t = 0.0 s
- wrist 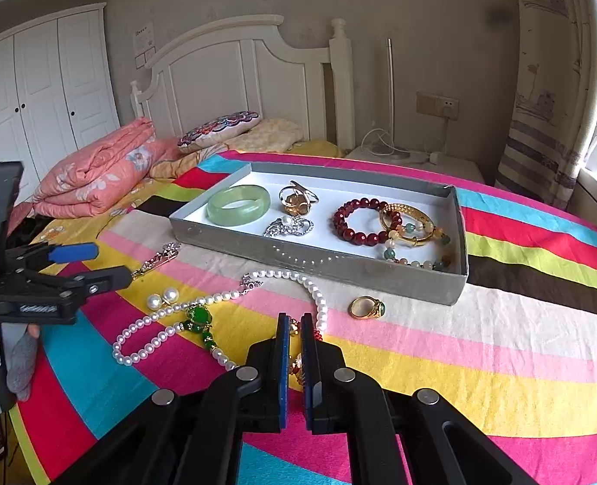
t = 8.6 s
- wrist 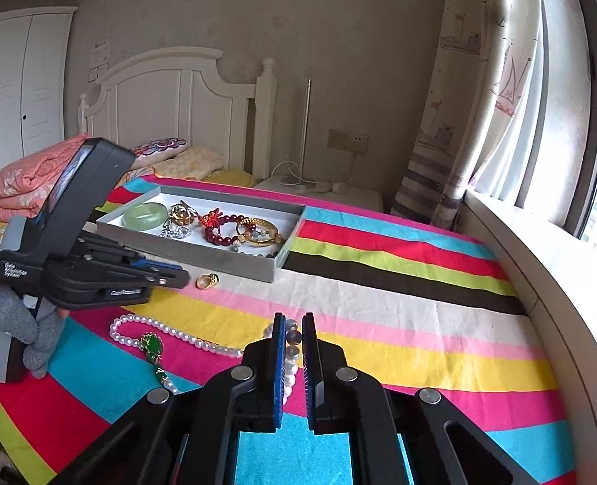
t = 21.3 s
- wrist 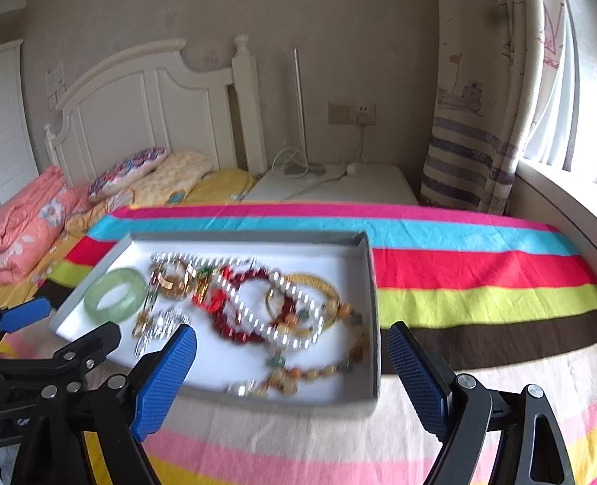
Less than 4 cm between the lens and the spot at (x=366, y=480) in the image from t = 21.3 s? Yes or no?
no
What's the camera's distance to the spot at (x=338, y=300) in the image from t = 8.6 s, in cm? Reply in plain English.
Along the camera's viewing axis, the spot at (x=338, y=300) in the image from t = 8.6 s is 27.7 cm out.
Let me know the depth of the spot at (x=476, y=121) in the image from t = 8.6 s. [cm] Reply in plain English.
In camera coordinates, the spot at (x=476, y=121) in the image from t = 8.6 s has a depth of 46.4 cm.
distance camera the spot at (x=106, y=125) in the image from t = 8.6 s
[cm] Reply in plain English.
Seen from the camera, the spot at (x=106, y=125) in the image from t = 8.6 s lies at a depth of 132.4 cm.
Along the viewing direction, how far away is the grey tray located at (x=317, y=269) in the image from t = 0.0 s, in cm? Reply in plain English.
From where the picture was taken, the grey tray located at (x=317, y=269) in the image from t = 0.0 s is about 21.5 cm away.
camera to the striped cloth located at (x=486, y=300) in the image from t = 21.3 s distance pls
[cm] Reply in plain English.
Looking through the camera, the striped cloth located at (x=486, y=300) in the image from t = 21.3 s is about 19.9 cm away.
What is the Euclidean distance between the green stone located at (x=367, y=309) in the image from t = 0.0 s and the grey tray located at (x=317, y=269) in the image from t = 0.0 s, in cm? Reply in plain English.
The distance separating the green stone located at (x=367, y=309) in the image from t = 0.0 s and the grey tray located at (x=317, y=269) in the image from t = 0.0 s is roughly 5.3 cm.
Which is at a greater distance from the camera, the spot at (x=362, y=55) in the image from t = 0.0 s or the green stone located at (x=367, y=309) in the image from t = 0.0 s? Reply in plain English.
Of the spot at (x=362, y=55) in the image from t = 0.0 s and the green stone located at (x=367, y=309) in the image from t = 0.0 s, the one sitting further away is the spot at (x=362, y=55) in the image from t = 0.0 s.
